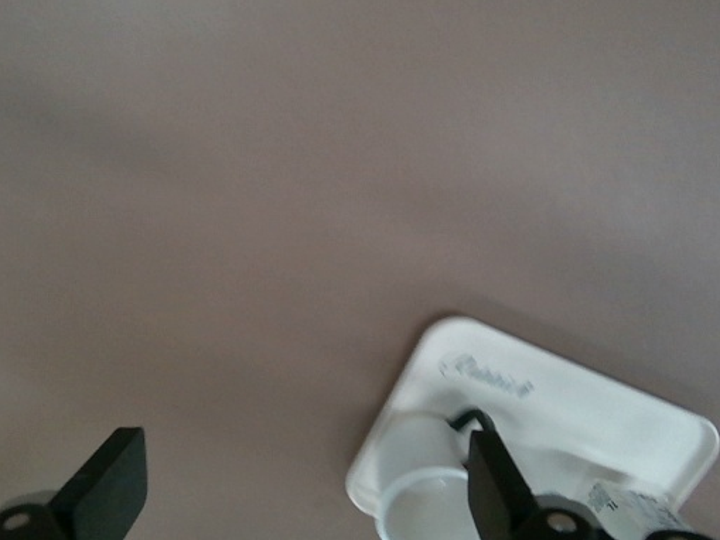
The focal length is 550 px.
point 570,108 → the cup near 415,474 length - 0.31 m
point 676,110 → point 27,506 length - 0.49 m
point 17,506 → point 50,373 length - 0.44 m
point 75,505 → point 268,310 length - 0.37 m
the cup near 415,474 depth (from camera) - 0.44 m
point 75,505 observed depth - 0.12 m
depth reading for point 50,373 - 0.49 m
